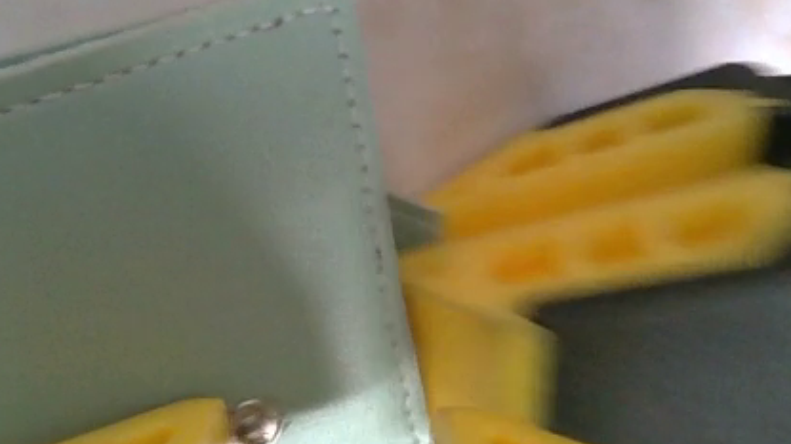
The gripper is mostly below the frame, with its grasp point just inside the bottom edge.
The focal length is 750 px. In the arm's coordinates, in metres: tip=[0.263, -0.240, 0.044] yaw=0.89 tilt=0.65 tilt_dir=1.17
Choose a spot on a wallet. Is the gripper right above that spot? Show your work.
Wallet: at (18, 254)
Spot straight below the gripper: (300, 413)
Gap right in the picture ≈ -0.033 m
Gap up in the picture ≈ 0.029 m
Picture right, in the arm's axes = (cos(yaw), sin(yaw)) = (cos(0.89), sin(0.89)) = (0.629, 0.777)
Picture up, in the arm's axes = (-sin(yaw), cos(yaw)) = (-0.777, 0.629)
Move = gap right · picture right + gap up · picture up = -0.033 · (0.629, 0.777) + 0.029 · (-0.777, 0.629) = (-0.043, -0.007) m
Goal = tip + move = (0.263, -0.240) + (-0.043, -0.007) = (0.220, -0.247) m
Distance to move = √((-0.043)² + (-0.007)²) = 0.044 m
Lined up (within 0.02 m)? 0.044 ≥ 0.02, so no
